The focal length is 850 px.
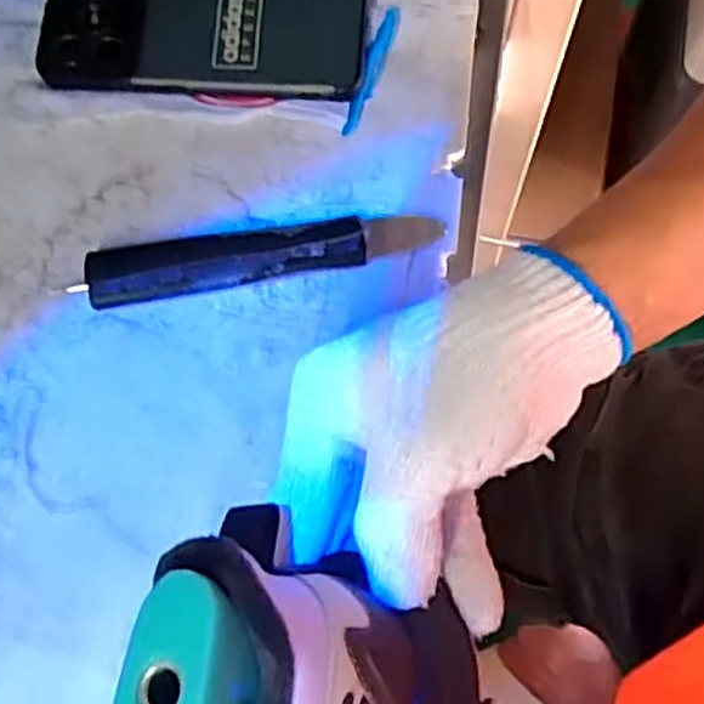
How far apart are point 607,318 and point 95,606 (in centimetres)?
24.1

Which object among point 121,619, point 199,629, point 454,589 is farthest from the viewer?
point 121,619

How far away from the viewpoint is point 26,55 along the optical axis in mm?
443

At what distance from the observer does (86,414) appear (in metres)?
0.39

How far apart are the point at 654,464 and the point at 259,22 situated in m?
0.34

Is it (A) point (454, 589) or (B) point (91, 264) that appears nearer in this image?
(A) point (454, 589)

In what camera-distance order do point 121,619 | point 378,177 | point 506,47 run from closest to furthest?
1. point 121,619
2. point 378,177
3. point 506,47

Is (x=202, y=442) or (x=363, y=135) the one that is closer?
(x=202, y=442)

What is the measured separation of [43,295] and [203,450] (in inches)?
4.33

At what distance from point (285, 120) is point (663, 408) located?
0.968ft

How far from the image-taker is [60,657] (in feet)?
1.19

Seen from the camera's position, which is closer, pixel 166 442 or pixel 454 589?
pixel 454 589

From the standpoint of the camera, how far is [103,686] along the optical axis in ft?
1.18

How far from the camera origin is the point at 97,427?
0.39 metres

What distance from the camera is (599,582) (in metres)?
0.57

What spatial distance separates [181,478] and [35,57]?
23.0 centimetres

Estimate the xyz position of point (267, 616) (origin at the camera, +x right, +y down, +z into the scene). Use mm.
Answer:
(-24, 76, 252)

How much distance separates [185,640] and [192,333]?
188mm

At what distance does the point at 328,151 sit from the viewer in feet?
1.41

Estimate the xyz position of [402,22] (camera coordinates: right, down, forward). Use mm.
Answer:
(27, -176, 445)

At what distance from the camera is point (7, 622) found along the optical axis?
36.4cm

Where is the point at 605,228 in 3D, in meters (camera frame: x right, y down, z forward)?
(0.093, -0.045, 0.308)

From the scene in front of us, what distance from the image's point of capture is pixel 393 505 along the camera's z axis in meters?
0.29
